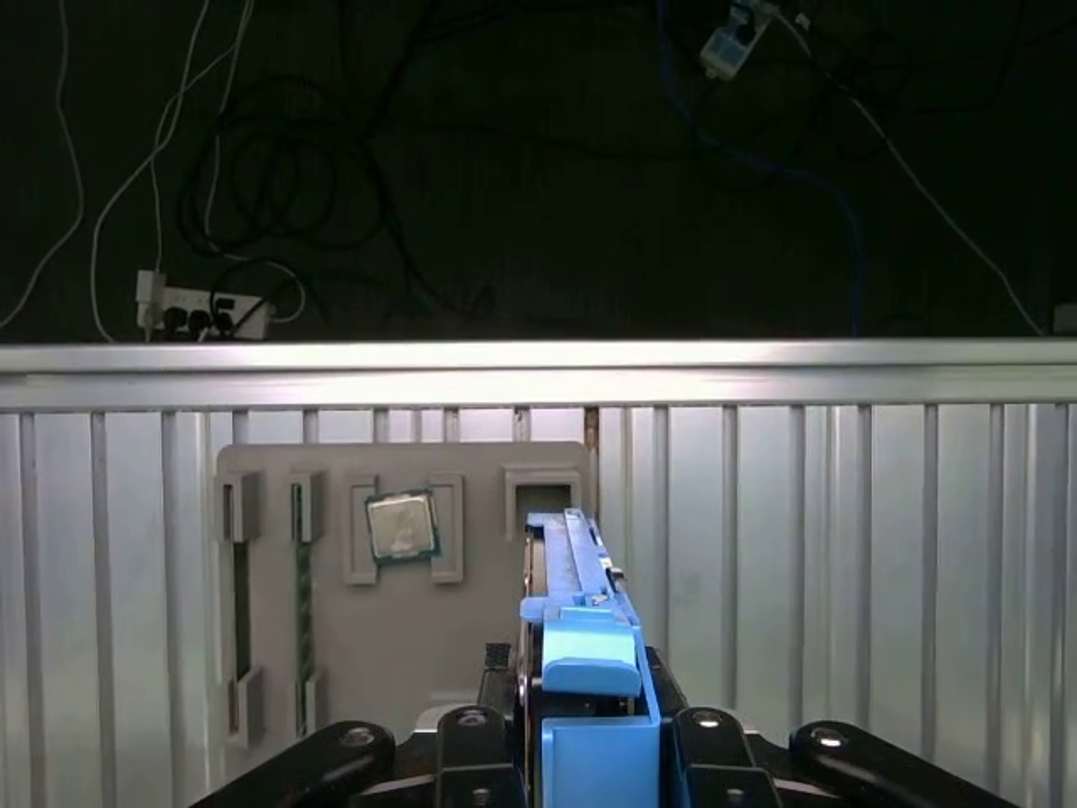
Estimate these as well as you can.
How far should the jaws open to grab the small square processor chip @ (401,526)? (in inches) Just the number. 1.5
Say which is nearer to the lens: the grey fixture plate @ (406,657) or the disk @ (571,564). disk
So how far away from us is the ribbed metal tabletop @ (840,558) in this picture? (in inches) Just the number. 15.3
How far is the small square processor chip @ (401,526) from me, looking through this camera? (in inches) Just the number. 14.1
